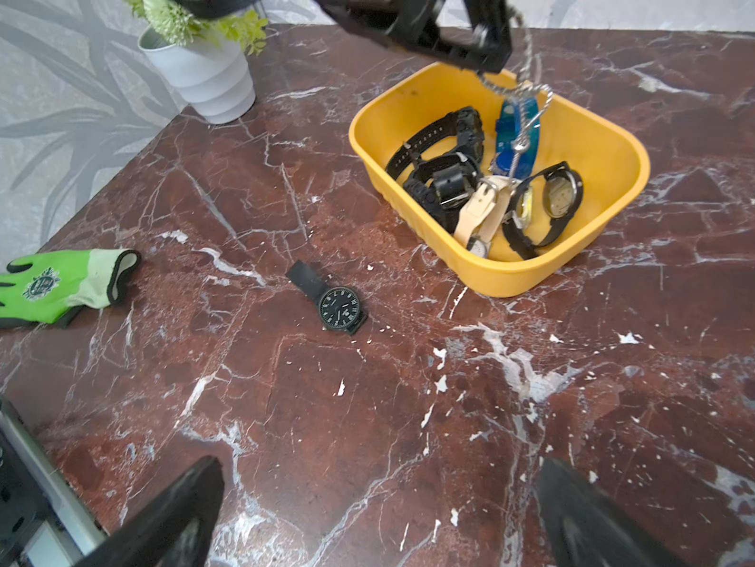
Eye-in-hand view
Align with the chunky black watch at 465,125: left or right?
right
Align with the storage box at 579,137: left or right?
right
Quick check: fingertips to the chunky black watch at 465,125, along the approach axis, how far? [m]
0.28
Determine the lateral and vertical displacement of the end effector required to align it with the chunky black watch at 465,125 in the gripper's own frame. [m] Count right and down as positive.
[0.08, -0.08]
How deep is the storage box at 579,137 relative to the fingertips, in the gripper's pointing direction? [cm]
24
